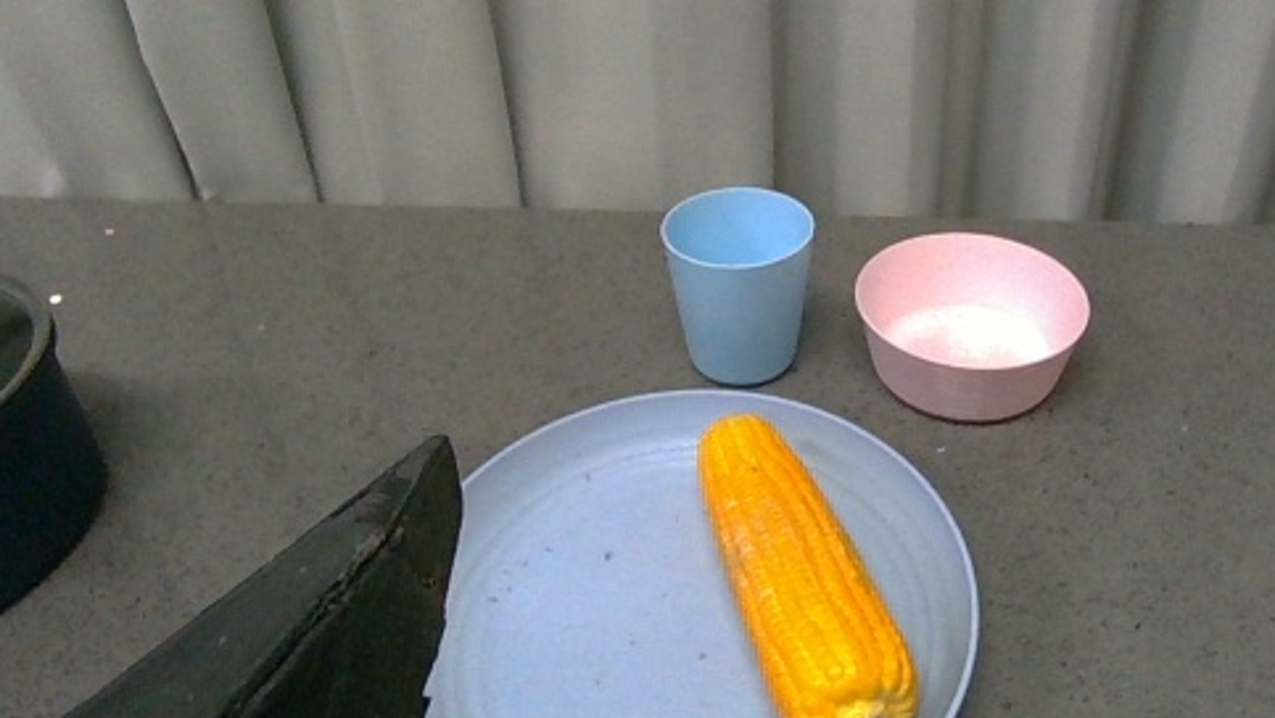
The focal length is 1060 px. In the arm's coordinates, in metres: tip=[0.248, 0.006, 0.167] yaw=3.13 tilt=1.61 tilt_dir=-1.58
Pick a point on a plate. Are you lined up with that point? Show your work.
Plate: at (574, 640)
Where the gripper would land if it went straight down: below the picture
Error right in the picture ≈ -0.097 m
Error up in the picture ≈ 0.210 m
Picture right, in the arm's axes = (cos(yaw), sin(yaw)) = (cos(3.13), sin(3.13)) = (-1.000, 0.012)
Picture up, in the arm's axes = (-sin(yaw), cos(yaw)) = (-0.012, -1.000)
Move = error right × picture right + error up × picture up = -0.097 × (-1.000, 0.012) + 0.210 × (-0.012, -1.000) = (0.094, -0.211) m
New position = tip + move = (0.248, 0.006) + (0.094, -0.211) = (0.342, -0.205) m
Distance to move = √(0.094² + (-0.211)²) = 0.231 m
Lined up (within 0.02 m)? 0.231 ≥ 0.02, so no
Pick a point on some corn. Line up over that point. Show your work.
Corn: at (806, 584)
Where the gripper would land if it went straight down: below the picture
Error right in the picture ≈ -0.006 m
Error up in the picture ≈ 0.198 m
Picture right, in the arm's axes = (cos(yaw), sin(yaw)) = (cos(3.13), sin(3.13)) = (-1.000, 0.012)
Picture up, in the arm's axes = (-sin(yaw), cos(yaw)) = (-0.012, -1.000)
Move = error right × picture right + error up × picture up = -0.006 × (-1.000, 0.012) + 0.198 × (-0.012, -1.000) = (0.004, -0.198) m
New position = tip + move = (0.248, 0.006) + (0.004, -0.198) = (0.252, -0.192) m
Distance to move = √(0.004² + (-0.198)²) = 0.198 m
Lined up already (within 0.02 m)? 0.198 ≥ 0.02, so no
